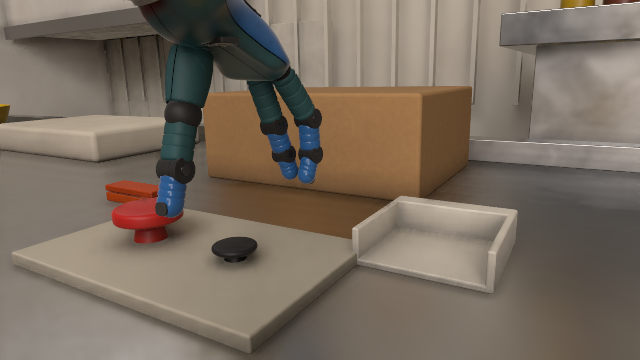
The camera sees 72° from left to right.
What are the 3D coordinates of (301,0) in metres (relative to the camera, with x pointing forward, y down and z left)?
(1.718, -0.702, 0.072)

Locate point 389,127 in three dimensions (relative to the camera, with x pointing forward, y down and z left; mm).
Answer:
(515, -62, -81)

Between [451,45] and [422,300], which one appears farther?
[451,45]

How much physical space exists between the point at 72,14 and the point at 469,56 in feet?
4.691

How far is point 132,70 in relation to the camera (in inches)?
85.70

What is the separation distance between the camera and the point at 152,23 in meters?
0.242

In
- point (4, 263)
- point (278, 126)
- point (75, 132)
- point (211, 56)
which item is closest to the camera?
point (211, 56)

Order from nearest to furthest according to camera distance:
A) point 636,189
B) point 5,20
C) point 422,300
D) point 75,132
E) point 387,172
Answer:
point 422,300 < point 387,172 < point 636,189 < point 75,132 < point 5,20

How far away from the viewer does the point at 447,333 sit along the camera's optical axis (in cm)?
26.2

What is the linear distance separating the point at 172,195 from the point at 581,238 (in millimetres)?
361

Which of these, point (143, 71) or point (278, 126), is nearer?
point (278, 126)

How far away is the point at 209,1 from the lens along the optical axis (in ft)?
0.733

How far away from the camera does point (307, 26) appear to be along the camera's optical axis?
5.349 feet

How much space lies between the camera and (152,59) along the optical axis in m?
2.088

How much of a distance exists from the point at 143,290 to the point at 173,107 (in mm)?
128

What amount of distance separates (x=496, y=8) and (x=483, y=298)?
1.317 metres

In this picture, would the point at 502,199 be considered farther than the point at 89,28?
No

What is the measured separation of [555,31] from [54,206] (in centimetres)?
73.8

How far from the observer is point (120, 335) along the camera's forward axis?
26.8 centimetres

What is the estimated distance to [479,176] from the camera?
2.144 ft

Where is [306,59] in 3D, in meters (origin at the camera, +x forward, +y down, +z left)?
(1.662, -0.456, 0.051)

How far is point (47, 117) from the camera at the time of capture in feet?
4.676

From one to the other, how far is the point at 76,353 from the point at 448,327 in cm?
21.9
